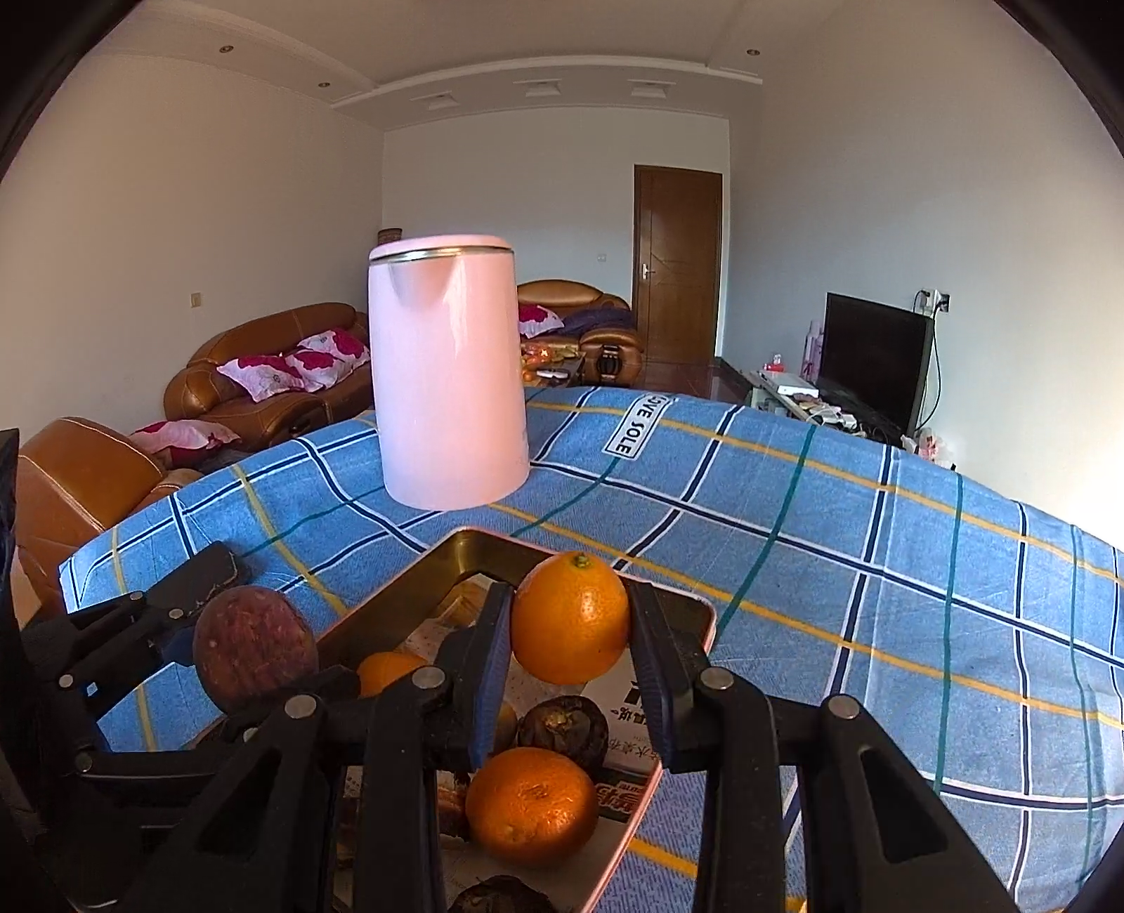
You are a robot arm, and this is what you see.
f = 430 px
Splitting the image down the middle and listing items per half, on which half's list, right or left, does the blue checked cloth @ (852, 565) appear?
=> right
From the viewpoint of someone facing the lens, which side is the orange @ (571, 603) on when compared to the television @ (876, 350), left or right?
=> right
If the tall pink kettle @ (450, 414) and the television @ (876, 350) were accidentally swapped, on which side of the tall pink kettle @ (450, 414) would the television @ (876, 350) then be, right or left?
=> left
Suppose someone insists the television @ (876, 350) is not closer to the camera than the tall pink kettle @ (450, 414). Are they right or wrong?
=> right
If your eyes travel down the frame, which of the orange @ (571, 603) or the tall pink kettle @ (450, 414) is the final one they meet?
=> the orange
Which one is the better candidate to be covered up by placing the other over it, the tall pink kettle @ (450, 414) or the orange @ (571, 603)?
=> the orange
